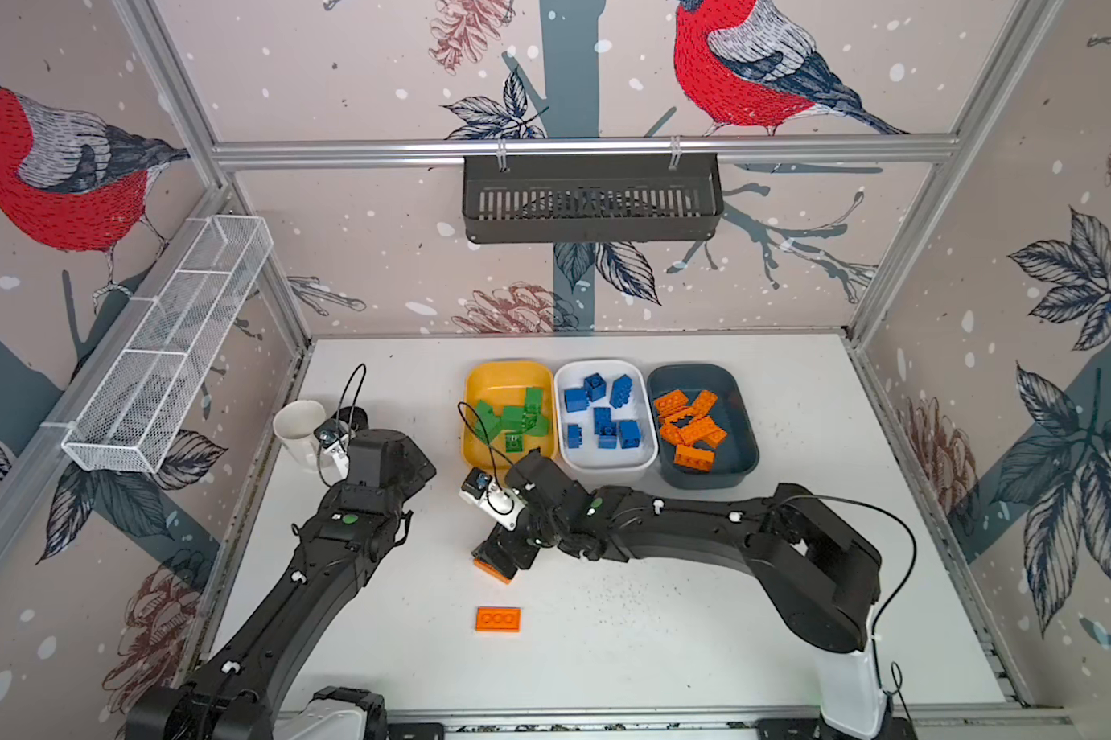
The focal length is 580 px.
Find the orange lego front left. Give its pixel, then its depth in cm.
(489, 618), 85.4 cm
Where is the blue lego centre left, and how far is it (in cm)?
(576, 399), 112.8 cm
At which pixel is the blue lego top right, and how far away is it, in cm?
(630, 433), 105.2 cm
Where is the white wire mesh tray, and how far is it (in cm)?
(208, 273), 89.4 cm
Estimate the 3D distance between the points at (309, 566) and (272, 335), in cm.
77.6
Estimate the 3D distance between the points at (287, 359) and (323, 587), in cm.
84.9
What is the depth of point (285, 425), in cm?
97.3
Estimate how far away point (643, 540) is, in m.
0.621
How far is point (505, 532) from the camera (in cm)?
78.3
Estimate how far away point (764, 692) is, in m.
0.804
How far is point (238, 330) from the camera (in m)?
1.065
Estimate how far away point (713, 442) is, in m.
1.043
